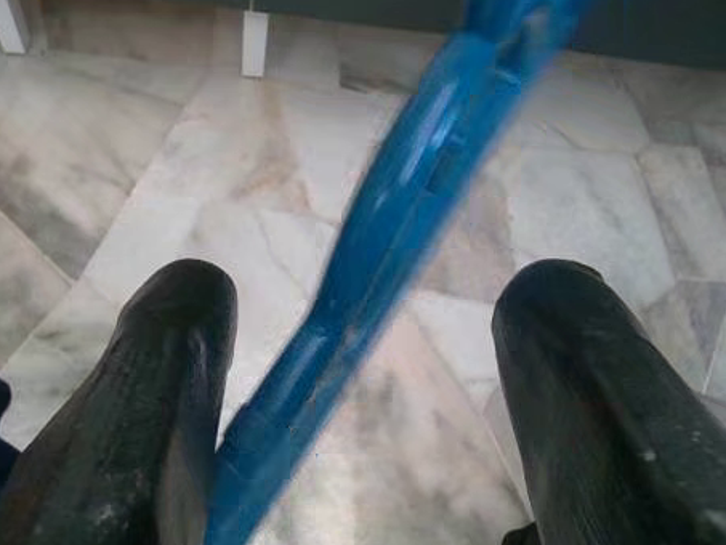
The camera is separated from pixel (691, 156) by 1.174 meters.
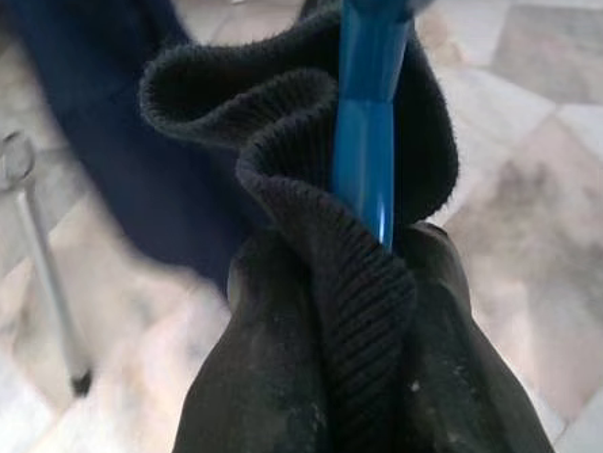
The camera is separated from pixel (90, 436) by 0.794 meters.
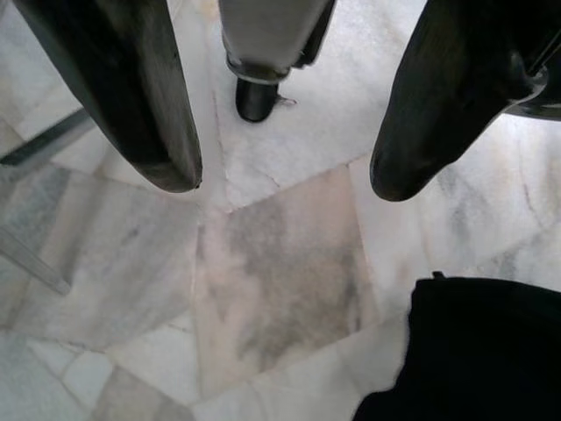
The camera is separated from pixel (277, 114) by 0.629 meters.
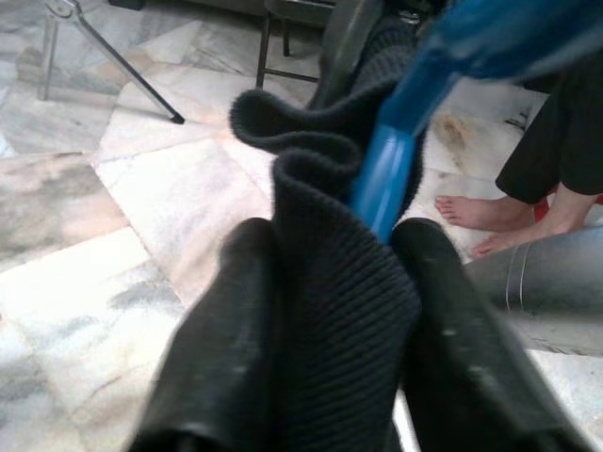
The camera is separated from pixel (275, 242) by 0.080 meters.
